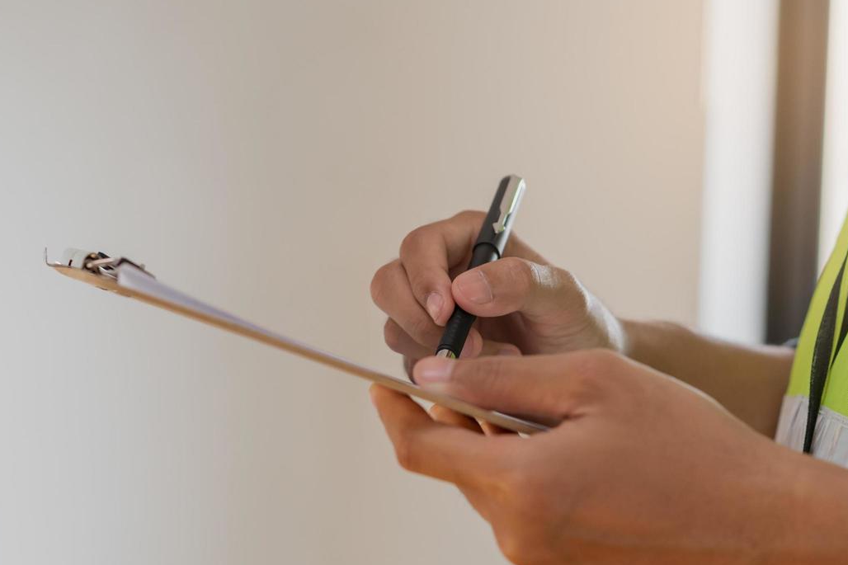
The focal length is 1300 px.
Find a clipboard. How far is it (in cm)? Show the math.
Position in the image: (210, 314)
Opposite edges: (46, 252), (545, 430)
Size in the image = √((545 − 46)² + (430 − 252)²) = 530 px
Physical size ≈ 21.5 cm
Distance = focal length × physical size / size in the image = 1300 × 21.5 / 530 = 52.7 cm
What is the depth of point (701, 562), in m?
0.528
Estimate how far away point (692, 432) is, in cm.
53.1
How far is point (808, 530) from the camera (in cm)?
52.3
